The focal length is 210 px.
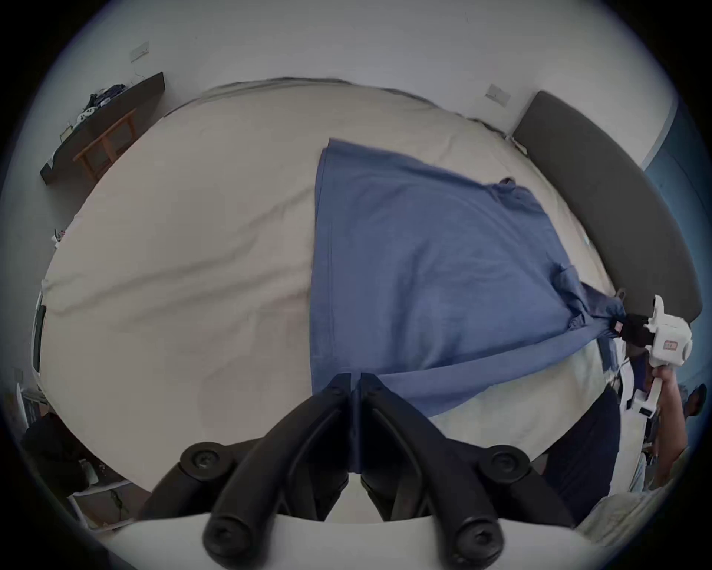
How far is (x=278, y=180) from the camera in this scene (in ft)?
0.974

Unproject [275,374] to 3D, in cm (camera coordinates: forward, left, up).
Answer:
(17.3, 7.4, -8.1)

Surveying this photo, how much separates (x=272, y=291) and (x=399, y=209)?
0.219 metres

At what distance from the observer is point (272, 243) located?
23.6 cm

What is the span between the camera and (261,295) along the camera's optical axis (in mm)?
204

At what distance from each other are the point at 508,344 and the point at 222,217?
0.433 metres

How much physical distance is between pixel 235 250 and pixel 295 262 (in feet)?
0.255

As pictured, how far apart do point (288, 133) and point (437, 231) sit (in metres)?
0.393

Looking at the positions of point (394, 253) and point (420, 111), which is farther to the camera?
point (420, 111)

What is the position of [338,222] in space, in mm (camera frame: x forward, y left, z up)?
(271, 23, 85)

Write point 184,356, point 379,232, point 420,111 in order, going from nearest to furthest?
point 184,356 → point 379,232 → point 420,111

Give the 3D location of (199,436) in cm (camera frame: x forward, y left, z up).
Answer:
(12.6, 14.7, -14.1)

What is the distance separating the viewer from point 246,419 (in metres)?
0.148

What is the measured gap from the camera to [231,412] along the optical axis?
5.78 inches

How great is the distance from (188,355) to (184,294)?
70 millimetres

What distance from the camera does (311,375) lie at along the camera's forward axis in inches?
7.03

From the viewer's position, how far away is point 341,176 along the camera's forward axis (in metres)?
0.322

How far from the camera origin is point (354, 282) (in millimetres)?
235

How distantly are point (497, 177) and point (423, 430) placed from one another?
69.4 centimetres

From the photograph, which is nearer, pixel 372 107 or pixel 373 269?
pixel 373 269

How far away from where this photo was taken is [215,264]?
0.209 metres

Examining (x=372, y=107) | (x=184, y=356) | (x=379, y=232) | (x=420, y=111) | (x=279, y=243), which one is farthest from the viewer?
(x=420, y=111)

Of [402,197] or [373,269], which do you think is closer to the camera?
[373,269]
